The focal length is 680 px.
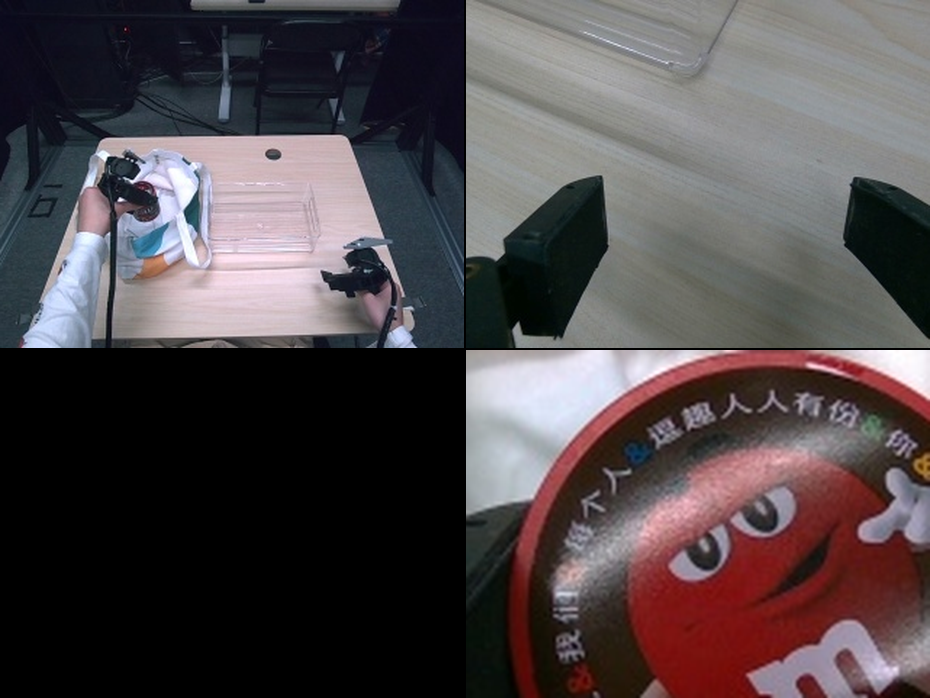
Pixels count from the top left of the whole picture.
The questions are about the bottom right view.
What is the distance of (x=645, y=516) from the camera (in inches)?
3.17

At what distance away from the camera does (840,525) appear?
0.079 metres

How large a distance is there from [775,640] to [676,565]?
1.4 cm

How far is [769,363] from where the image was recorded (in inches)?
3.18

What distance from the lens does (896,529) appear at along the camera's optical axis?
79 mm

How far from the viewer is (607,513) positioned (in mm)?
81

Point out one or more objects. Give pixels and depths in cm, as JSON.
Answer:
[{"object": "round red candy tin", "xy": [775, 612], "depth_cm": 7.8}]

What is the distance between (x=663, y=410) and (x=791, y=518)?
0.020 metres

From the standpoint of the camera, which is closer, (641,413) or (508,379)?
(641,413)

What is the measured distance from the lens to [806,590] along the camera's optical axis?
78mm

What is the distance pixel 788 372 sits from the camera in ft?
0.264

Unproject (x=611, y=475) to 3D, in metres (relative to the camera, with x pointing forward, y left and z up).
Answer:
(0.082, 0.010, 0.006)

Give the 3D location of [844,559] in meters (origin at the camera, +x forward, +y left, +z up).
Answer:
(0.079, -0.017, -0.004)

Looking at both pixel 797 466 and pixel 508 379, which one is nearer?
pixel 797 466

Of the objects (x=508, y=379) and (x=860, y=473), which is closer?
(x=860, y=473)

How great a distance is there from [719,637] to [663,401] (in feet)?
0.095

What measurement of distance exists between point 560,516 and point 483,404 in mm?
162

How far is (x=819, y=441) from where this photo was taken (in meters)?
0.080
